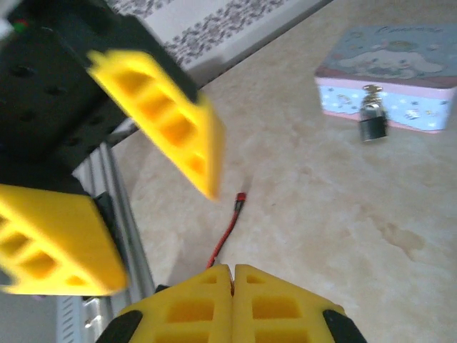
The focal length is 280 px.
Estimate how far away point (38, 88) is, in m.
0.11
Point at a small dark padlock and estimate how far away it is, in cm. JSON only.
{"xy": [373, 116], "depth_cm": 38.2}
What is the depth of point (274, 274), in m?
0.33
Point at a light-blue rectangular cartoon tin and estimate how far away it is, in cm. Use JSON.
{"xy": [410, 61], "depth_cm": 35.4}
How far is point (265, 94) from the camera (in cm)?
54.9
